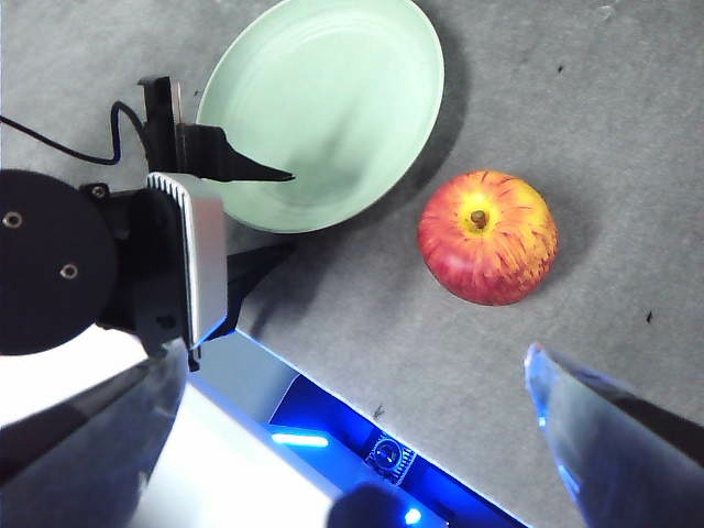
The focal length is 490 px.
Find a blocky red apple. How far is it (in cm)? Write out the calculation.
Pixel: (486, 235)
Edges: (439, 188), (537, 286)
Apparent size = √((537 − 439)² + (286 − 188)²) = 139 px
True size ≈ 7.2 cm
Distance = focal length × true size / apparent size = 490 × 7.2 / 139 = 25.4 cm
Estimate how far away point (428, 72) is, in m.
0.345
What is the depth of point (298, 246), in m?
0.366
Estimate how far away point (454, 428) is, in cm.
29.1
